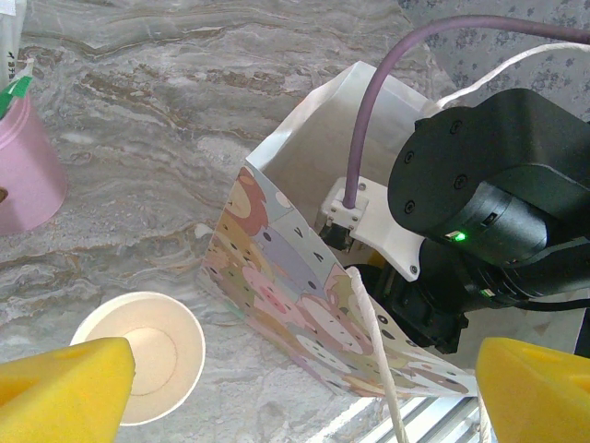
Which one is closer up, the point at (200, 261) or the point at (207, 63)? Tell me briefly. Answer: Going with the point at (200, 261).
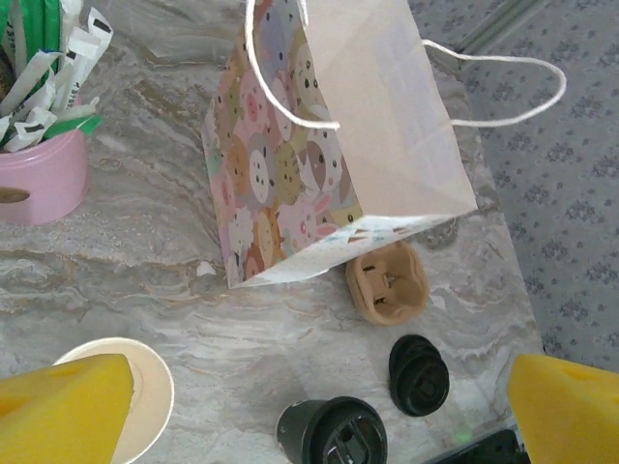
Which one is closer up, the point at (56, 20) or the point at (252, 252)? Tell me briefly. Answer: Going with the point at (56, 20).
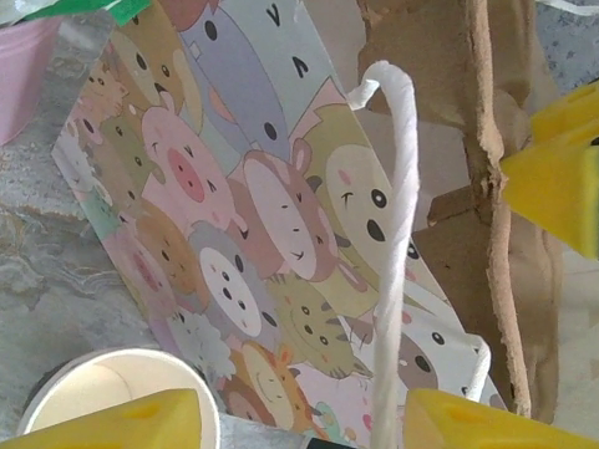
Which one is closer up, the point at (523, 24) or the point at (537, 185)? Tell me briefly. Answer: Going with the point at (537, 185).
